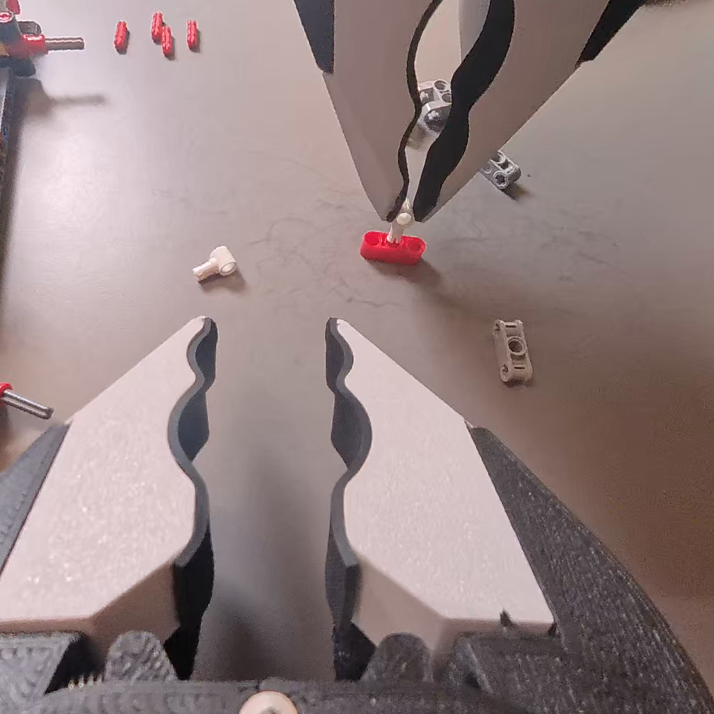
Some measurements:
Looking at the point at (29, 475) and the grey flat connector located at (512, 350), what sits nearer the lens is the point at (29, 475).
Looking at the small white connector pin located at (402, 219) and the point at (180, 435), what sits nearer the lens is the point at (180, 435).
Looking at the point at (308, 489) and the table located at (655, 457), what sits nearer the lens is the point at (308, 489).
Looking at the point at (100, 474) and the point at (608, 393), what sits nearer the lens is the point at (100, 474).
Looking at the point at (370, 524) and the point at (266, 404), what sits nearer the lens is the point at (370, 524).
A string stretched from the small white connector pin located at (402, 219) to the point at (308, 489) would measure 9.8 cm.
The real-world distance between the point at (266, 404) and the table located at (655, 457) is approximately 13.2 cm.
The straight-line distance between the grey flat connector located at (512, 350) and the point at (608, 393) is 3.5 cm.
